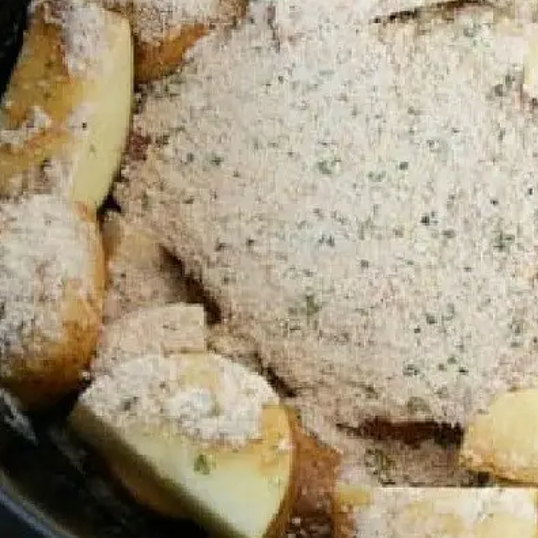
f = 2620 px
> How wide do my fingers need to spread to hold the quartered potato located at 204,450?
It measures about 36 mm.
> How far does the camera sit from the quartered potato located at 204,450?
Estimated at 567 mm.
